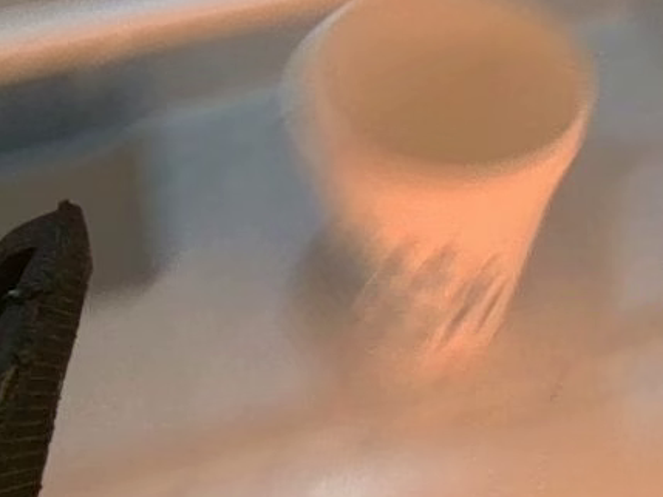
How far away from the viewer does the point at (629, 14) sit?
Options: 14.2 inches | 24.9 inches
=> 14.2 inches
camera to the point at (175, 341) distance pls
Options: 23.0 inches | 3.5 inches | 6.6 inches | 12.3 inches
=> 12.3 inches
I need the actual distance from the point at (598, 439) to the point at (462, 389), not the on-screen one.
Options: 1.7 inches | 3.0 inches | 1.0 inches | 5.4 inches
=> 1.7 inches
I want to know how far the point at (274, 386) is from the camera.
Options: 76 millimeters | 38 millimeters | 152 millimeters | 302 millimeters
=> 302 millimeters
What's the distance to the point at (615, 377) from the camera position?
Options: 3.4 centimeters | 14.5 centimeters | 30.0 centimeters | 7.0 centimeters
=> 30.0 centimeters
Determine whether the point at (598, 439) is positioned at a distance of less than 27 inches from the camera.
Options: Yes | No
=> Yes
